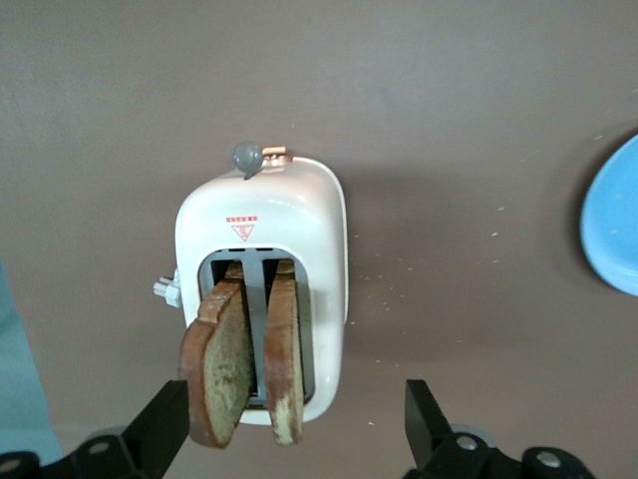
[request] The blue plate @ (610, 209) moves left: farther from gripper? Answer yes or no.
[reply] No
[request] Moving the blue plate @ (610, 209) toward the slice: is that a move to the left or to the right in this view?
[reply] left
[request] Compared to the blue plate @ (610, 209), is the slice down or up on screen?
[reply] down
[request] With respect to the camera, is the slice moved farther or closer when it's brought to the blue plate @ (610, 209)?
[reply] farther
